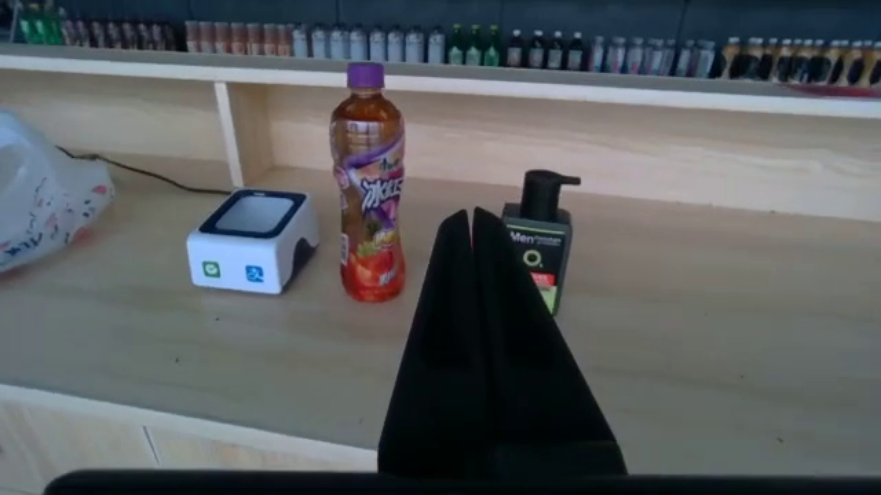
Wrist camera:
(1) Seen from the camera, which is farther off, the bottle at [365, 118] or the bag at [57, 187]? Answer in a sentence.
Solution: Between the bag at [57, 187] and the bottle at [365, 118], the one that lies farther from the camera is the bag.
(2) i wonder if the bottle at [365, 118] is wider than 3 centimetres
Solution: Yes
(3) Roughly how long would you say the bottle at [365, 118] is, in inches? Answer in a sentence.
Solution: Based on the photo, the length of the bottle at [365, 118] is estimated at 8 inches.
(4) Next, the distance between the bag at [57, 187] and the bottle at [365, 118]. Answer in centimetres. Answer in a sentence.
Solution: The vector from the bag at [57, 187] to the bottle at [365, 118] has a length of 38 centimetres.
